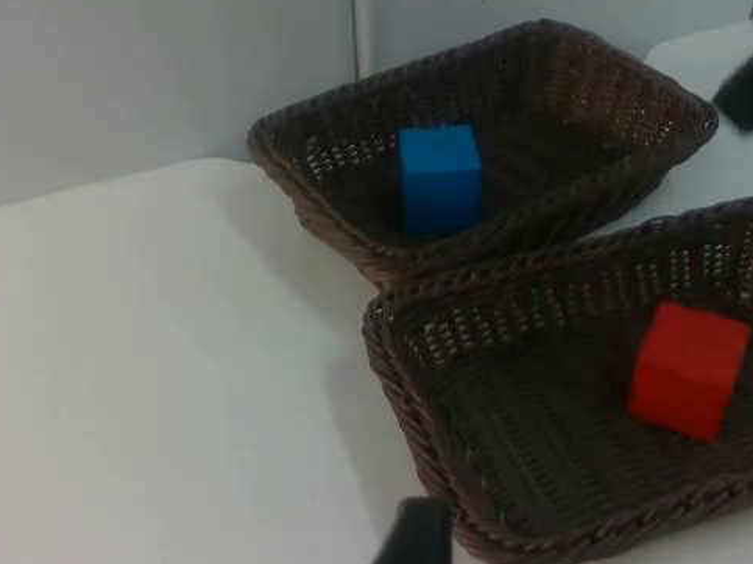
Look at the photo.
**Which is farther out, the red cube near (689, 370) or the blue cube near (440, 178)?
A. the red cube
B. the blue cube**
B

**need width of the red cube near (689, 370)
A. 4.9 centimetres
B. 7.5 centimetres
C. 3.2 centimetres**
A

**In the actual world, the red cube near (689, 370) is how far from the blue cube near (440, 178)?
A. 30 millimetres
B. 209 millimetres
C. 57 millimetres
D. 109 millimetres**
B

